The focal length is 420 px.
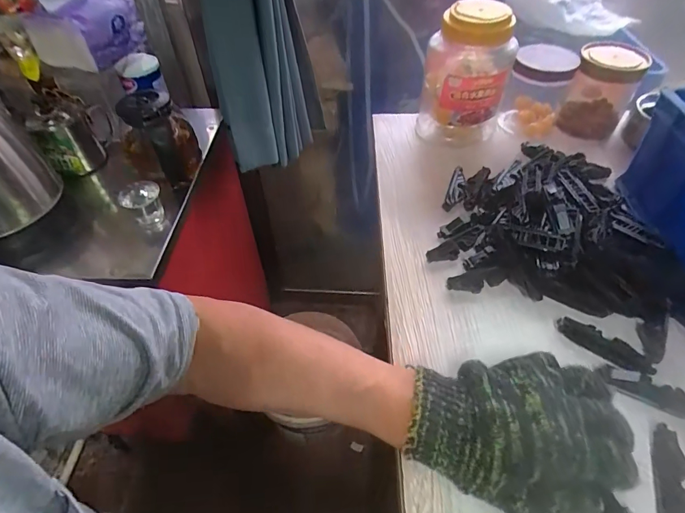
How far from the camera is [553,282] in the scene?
16.56 inches

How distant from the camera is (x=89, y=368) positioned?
262mm

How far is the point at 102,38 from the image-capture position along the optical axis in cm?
52.2

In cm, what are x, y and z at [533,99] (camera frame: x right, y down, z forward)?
(30.4, -25.0, 66.5)

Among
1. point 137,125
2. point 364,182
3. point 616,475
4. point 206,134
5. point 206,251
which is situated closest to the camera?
point 616,475

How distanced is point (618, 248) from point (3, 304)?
0.499 metres

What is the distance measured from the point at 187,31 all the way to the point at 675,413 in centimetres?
80.8

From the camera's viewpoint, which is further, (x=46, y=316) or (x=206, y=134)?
(x=206, y=134)

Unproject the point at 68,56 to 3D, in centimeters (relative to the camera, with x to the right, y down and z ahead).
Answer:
(-35.8, -26.1, 54.6)

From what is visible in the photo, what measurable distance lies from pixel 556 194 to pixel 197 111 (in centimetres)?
62.8

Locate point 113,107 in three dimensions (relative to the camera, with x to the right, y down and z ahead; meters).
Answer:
(-0.312, -0.204, 0.569)

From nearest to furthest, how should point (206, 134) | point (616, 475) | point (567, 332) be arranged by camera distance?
point (616, 475)
point (567, 332)
point (206, 134)

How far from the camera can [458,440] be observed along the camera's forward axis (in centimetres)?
28.9

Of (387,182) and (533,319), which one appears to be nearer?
(533,319)

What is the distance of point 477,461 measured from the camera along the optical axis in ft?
0.930

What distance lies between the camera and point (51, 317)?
24.9 cm

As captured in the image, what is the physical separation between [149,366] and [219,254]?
0.961 meters

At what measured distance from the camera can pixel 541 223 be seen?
0.448m

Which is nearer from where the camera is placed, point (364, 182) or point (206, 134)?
point (206, 134)

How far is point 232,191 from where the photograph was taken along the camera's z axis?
1024 mm

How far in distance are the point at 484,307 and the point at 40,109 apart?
67.4cm

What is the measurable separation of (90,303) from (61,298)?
17 millimetres

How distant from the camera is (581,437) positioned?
11.02 inches
